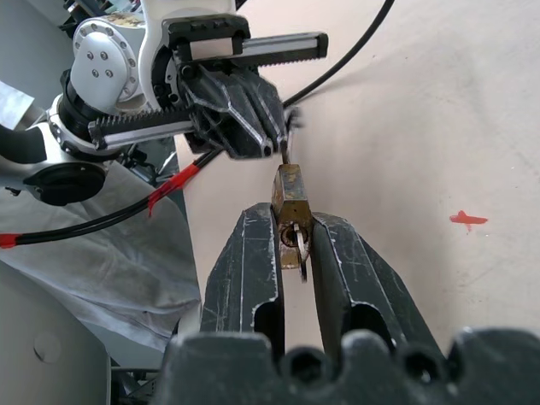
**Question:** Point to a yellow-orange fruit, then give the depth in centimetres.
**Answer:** Not in view

**Question:** Locate a red cross and estimate the distance from the camera (centimetres).
**Answer:** (467,220), 16.8 cm

**Question:** Check whether the distance from the camera to the surface at (13,292) is below 40 cm. Answer yes or no.
**Answer:** Yes

**Question:** Has the brass padlock got more than 6 cm of space between it and the camera? Answer yes or no.
**Answer:** Yes

**Question:** What's the depth of the surface at (299,194) in this frame (centimetres)? Just the number.
**Answer:** 9.7

